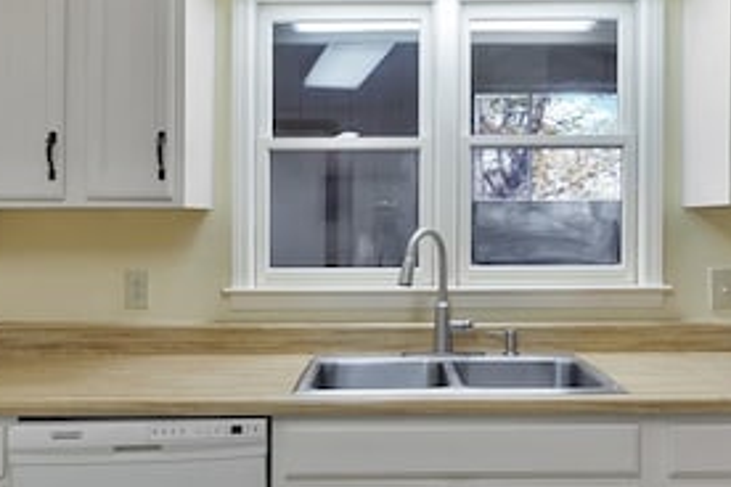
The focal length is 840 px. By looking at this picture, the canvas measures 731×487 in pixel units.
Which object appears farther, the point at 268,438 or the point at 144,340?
the point at 144,340

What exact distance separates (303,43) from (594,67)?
3.01 ft

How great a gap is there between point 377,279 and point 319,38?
783mm

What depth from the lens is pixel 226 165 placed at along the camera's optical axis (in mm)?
2604

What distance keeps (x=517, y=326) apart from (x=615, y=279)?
379 millimetres

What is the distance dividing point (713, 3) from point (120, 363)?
1918 millimetres

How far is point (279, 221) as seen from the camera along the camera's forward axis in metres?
2.68

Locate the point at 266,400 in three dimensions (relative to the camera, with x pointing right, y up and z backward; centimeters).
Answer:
(-22, -35, -185)

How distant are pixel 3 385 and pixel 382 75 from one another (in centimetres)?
141

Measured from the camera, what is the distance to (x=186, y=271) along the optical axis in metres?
2.59

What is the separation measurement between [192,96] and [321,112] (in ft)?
1.49

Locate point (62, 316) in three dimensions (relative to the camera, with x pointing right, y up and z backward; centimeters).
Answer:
(-92, -22, -258)

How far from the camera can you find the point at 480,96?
8.67 feet

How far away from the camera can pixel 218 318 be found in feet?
8.49

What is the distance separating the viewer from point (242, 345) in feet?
8.24

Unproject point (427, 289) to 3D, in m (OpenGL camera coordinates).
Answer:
(0.19, -0.14, -2.58)

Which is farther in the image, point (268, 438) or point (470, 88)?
point (470, 88)

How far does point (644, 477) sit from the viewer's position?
185cm

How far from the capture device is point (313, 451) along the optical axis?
1871 millimetres

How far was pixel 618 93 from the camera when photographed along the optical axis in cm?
262

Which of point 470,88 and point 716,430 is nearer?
point 716,430
